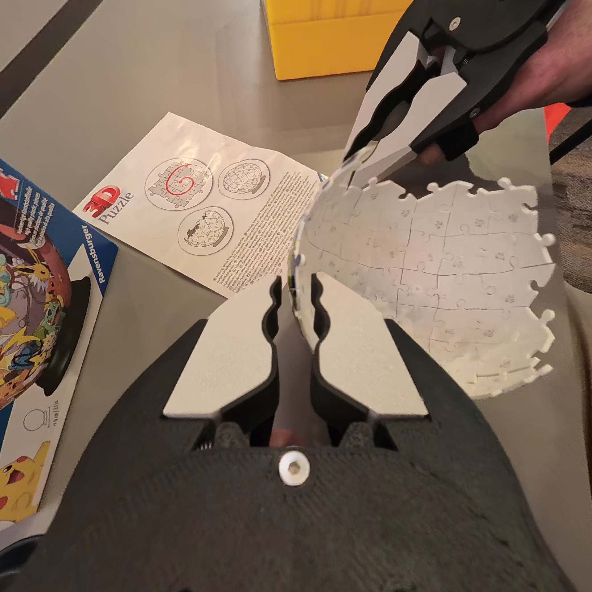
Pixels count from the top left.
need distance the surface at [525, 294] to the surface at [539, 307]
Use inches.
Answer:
3.7
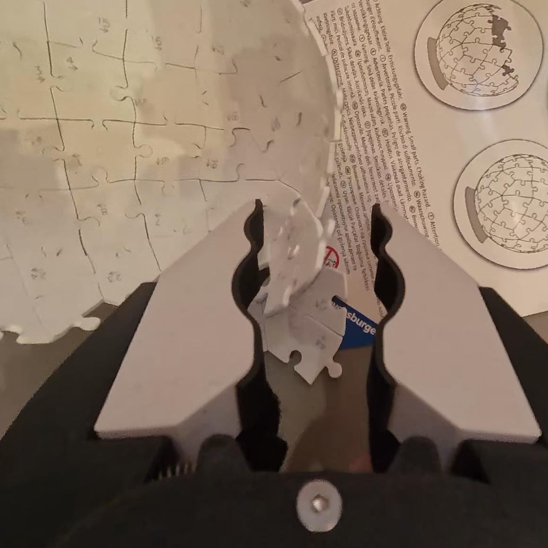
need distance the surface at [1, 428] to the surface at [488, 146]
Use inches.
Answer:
9.9
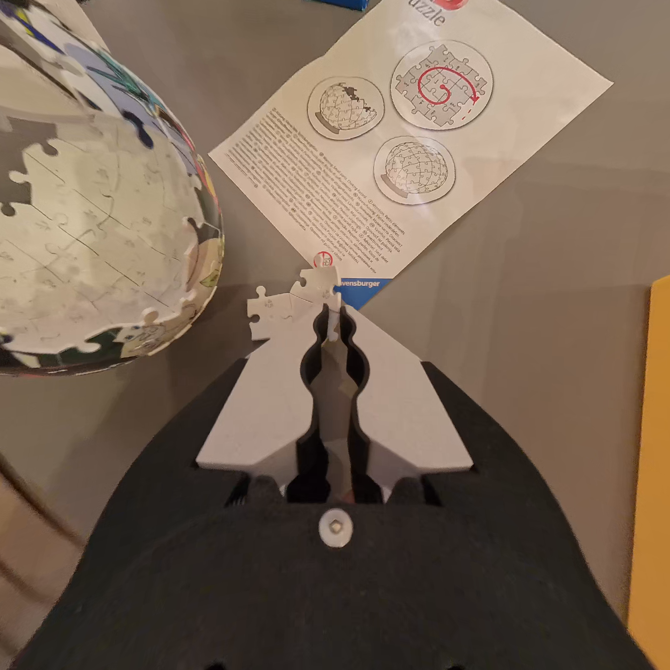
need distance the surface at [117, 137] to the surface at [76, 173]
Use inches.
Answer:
0.6
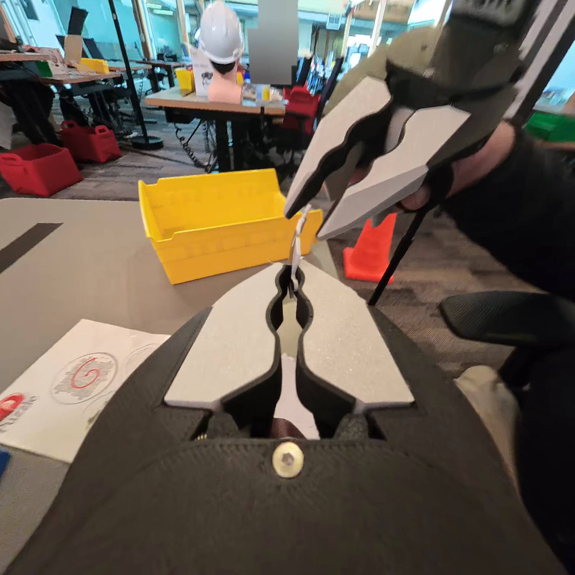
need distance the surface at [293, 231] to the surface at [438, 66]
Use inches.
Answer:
12.5
